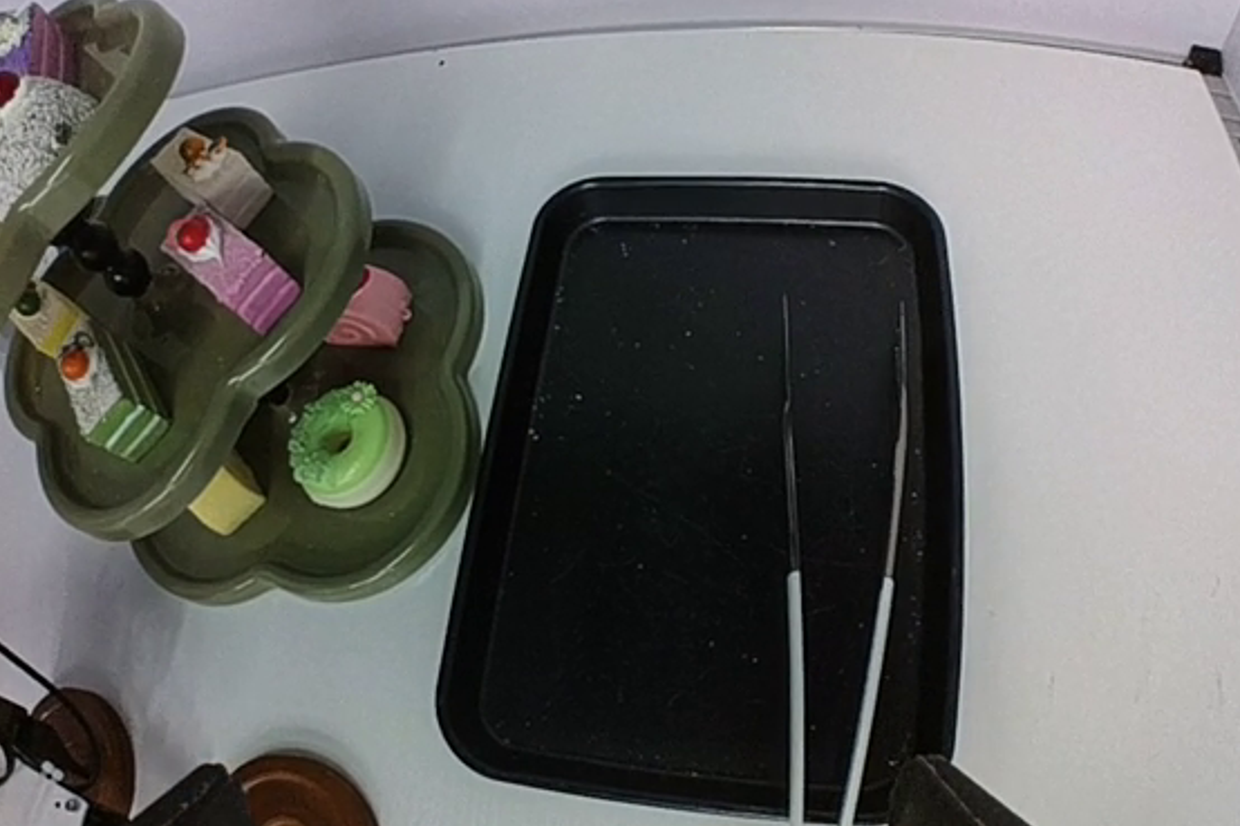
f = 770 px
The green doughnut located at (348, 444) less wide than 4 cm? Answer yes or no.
no
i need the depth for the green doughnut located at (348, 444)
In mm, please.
428 mm
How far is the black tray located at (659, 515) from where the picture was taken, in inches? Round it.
15 in
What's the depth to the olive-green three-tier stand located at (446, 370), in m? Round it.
0.43 m
